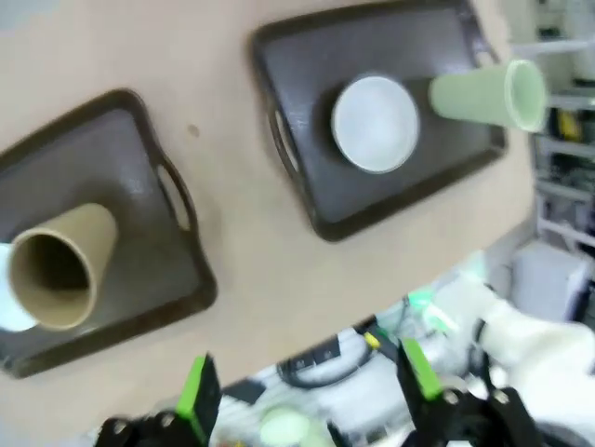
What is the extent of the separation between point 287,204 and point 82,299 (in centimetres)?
28.1

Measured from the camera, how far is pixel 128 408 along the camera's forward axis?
447 millimetres

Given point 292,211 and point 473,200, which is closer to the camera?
point 292,211

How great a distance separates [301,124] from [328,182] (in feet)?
0.290

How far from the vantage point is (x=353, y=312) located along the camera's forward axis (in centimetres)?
55.5

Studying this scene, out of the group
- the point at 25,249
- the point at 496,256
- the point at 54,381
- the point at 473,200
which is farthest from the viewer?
the point at 496,256

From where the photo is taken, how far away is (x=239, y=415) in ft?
2.188

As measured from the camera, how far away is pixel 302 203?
453 mm

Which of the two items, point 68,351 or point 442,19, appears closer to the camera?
point 68,351

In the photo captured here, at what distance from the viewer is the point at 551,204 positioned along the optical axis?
1.815m

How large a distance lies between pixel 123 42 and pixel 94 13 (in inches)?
2.26

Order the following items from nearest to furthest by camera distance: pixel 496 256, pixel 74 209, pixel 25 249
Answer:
pixel 25 249 < pixel 74 209 < pixel 496 256

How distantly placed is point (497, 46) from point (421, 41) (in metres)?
0.206

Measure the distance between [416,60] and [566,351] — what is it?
1.869ft

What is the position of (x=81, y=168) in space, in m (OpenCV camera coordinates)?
(-0.246, -0.072, 0.335)

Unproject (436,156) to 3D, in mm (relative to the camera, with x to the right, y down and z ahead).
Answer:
(241, -123, 523)

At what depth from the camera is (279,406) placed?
743 millimetres

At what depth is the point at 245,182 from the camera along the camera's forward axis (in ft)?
1.380

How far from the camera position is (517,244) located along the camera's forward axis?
1.964m

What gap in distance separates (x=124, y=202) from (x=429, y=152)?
462mm

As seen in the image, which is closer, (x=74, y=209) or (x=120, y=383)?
(x=74, y=209)

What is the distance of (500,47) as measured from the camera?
0.506 metres

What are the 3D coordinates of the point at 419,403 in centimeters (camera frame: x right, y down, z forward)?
(4.2, 5.7, 9.6)
